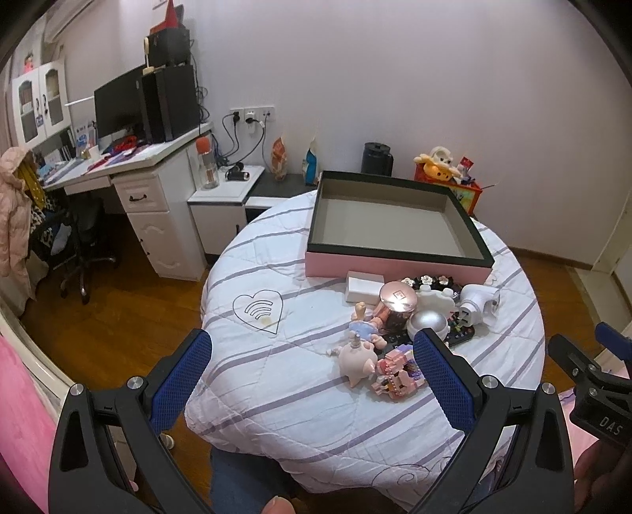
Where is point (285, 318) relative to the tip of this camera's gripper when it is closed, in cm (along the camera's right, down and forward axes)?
(-2.9, 3.5, 15.7)

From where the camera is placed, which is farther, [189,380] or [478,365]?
[478,365]

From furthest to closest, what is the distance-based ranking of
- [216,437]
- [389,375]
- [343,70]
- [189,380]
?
1. [343,70]
2. [216,437]
3. [389,375]
4. [189,380]

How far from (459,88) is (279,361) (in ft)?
4.556

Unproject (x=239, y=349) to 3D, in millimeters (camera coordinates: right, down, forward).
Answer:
(-81, 102, 256)

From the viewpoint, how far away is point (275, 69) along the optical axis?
36.17 inches

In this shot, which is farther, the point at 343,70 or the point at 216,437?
the point at 343,70

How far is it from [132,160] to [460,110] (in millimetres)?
1577

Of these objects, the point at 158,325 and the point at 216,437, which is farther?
the point at 158,325

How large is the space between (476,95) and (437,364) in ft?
4.670

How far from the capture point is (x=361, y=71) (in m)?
0.887

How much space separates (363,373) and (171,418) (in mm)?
190

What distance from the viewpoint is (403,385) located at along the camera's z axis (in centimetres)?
20.6

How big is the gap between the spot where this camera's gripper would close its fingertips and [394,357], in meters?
0.136

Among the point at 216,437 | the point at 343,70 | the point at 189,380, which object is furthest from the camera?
the point at 343,70

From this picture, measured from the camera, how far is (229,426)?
0.217 m

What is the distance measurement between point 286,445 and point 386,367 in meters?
0.126

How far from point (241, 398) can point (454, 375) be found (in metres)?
0.221

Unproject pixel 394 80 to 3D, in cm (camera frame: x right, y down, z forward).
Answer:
(40.8, -86.4, 89.1)

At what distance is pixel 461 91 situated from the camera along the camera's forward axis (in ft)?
2.748

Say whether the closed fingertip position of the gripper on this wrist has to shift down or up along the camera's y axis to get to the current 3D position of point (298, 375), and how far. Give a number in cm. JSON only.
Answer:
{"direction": "down", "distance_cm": 8.7}

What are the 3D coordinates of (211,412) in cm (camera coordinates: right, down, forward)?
(-11.9, 18.3, 23.4)

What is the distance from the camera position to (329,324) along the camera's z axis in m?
0.283

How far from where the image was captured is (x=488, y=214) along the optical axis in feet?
4.224

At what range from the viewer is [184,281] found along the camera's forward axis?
1.249m

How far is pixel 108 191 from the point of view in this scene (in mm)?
1488

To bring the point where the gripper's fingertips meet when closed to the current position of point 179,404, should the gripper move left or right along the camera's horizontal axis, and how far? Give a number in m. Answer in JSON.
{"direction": "left", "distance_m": 0.049}
